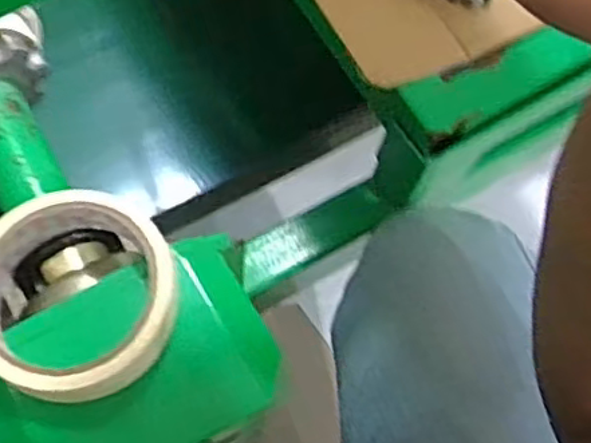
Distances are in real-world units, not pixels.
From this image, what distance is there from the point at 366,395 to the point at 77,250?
23.6cm

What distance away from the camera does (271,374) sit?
355 millimetres

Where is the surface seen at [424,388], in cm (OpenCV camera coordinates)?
(8.5, 11.1, 51.8)

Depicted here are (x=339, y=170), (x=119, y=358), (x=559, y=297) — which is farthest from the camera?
(x=339, y=170)

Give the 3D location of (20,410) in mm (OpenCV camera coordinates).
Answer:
(-122, 84, 331)

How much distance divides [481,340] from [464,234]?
0.236 feet

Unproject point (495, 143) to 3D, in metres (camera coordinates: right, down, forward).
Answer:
(0.138, -0.054, 0.546)

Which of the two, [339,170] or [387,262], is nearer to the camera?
[387,262]

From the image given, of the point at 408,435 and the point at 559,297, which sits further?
the point at 408,435

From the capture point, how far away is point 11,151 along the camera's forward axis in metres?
0.418

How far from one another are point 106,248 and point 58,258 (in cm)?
2.7

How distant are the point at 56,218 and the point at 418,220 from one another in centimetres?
26.5

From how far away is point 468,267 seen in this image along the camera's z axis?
1.738 ft

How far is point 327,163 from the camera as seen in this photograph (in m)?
0.869

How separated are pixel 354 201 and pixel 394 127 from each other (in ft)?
0.323

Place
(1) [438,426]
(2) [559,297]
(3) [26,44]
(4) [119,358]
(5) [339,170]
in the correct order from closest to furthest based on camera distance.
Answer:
1. (4) [119,358]
2. (2) [559,297]
3. (3) [26,44]
4. (1) [438,426]
5. (5) [339,170]

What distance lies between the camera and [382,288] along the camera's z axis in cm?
53.5

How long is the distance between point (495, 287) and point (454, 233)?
44 mm

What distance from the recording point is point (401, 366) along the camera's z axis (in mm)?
525

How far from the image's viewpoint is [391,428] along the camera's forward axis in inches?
20.71

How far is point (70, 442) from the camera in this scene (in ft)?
1.077

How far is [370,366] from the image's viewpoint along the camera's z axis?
0.536 meters
